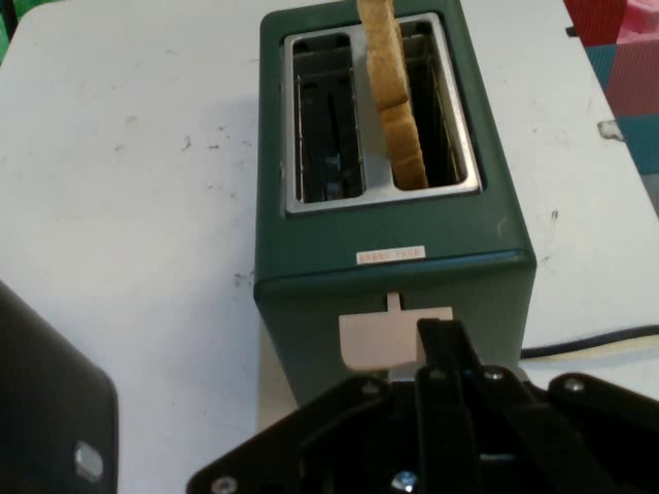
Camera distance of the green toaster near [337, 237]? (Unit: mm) 293
